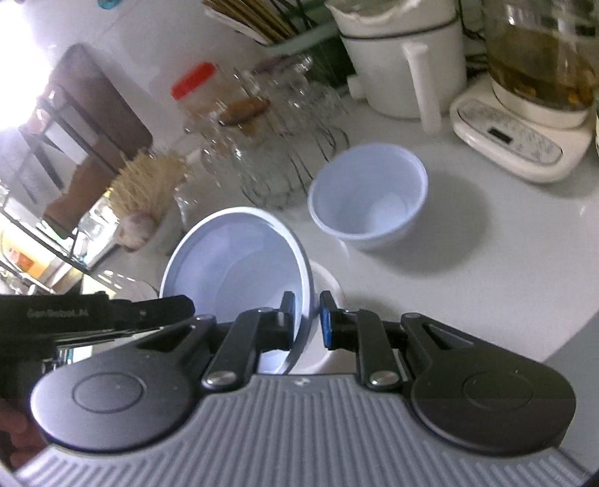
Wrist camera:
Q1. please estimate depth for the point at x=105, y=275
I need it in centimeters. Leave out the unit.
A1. 47.4

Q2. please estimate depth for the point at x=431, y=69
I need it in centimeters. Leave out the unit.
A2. 22.3

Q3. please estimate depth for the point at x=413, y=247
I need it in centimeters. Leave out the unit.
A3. 25.0

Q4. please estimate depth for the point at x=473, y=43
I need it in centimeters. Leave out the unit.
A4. 38.5

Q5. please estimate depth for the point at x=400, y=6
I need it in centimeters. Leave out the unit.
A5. 20.5

